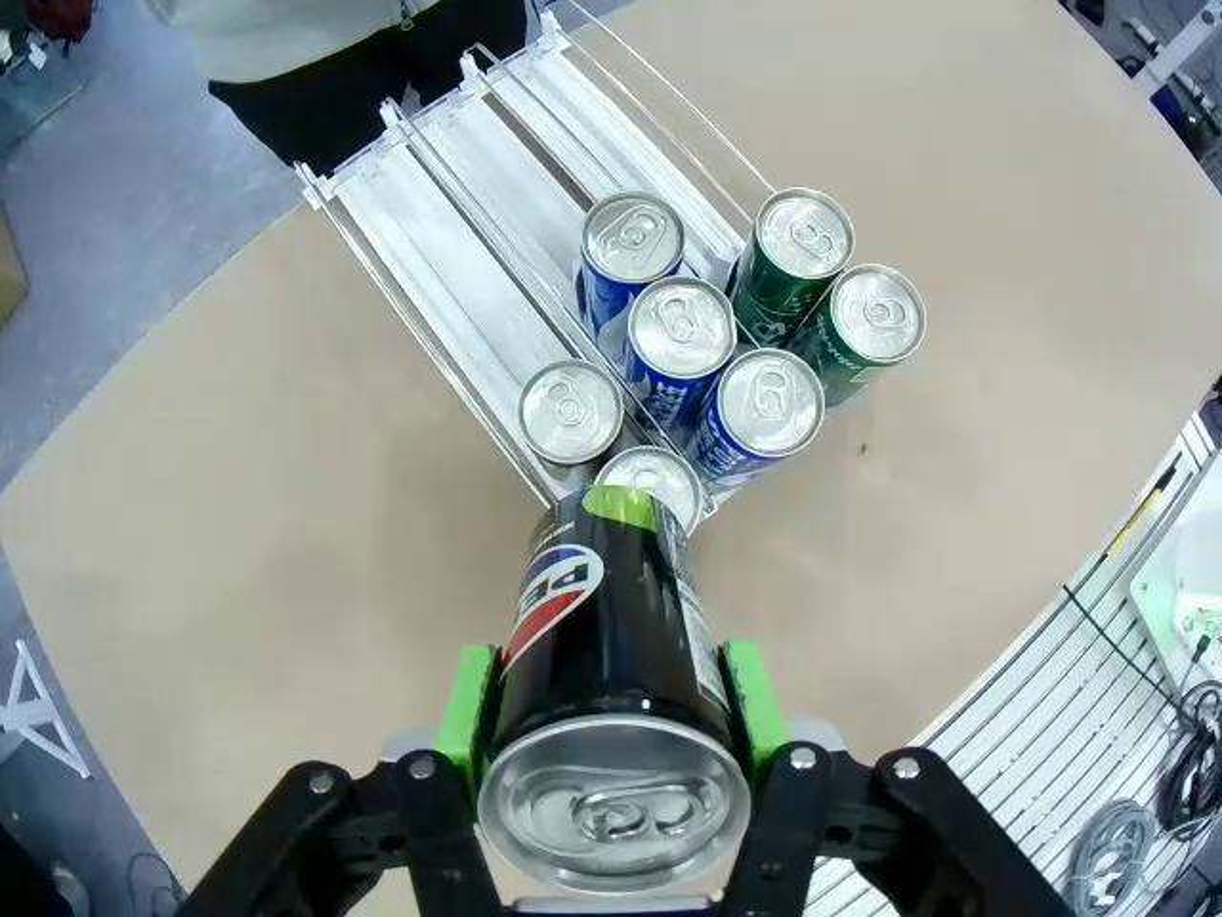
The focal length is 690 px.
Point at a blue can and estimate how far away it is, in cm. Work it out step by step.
Location: (680, 323)
Edge pixels: (628, 318), (717, 375)
Span in the image = √((717 - 628)² + (375 - 318)²) = 106 px
True span ≈ 4.9 cm
Distance from the camera = focal length · true span / span in the image = 690 · 4.9 / 106 = 31.9 cm
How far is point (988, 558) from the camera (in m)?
0.446
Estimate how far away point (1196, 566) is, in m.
0.539
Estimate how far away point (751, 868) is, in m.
0.079
